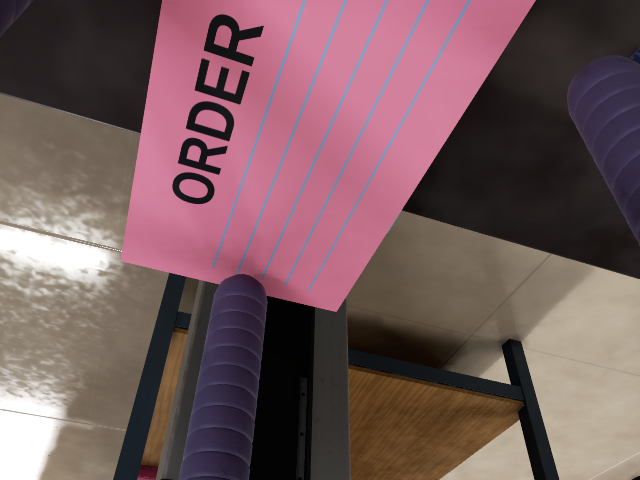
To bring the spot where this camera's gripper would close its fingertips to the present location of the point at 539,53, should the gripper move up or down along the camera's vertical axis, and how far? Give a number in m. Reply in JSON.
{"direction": "up", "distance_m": 0.047}

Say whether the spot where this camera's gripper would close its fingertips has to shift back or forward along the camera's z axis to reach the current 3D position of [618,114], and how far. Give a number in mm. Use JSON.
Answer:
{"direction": "back", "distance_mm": 30}

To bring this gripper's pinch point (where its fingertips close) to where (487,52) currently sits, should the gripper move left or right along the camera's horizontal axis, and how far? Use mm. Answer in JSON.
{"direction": "right", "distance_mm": 41}

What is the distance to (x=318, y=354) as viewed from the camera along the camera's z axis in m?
0.86

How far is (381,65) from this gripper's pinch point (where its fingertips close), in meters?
0.02

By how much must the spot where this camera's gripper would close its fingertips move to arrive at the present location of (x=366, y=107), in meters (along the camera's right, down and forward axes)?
(0.014, -0.003, 0.003)

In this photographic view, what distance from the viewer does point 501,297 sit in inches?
69.90

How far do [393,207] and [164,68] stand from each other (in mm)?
73

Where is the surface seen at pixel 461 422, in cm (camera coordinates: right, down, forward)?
(46.9, 60.5, 185.3)

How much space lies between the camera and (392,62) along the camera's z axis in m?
0.13

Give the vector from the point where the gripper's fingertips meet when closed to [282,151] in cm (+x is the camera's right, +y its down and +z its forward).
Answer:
(-0.8, 0.7, 1.3)

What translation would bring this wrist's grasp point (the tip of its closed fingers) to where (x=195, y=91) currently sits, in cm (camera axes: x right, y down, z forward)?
(-2.9, -0.6, 0.0)

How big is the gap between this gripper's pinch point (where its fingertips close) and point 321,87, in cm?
0.7

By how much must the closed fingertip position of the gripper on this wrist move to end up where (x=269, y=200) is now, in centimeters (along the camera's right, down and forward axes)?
(-1.3, 1.9, 2.6)

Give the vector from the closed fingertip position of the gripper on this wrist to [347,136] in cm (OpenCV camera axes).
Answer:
(0.9, 0.3, 0.9)

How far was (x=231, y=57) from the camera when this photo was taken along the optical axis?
0.431 feet

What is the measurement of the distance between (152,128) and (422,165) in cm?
7.3

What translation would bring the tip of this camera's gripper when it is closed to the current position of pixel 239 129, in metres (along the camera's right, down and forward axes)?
(-0.019, 0.002, 0.008)

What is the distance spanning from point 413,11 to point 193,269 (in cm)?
10.7

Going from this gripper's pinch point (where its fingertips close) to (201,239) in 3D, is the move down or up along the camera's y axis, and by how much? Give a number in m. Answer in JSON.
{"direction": "down", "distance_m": 0.030}
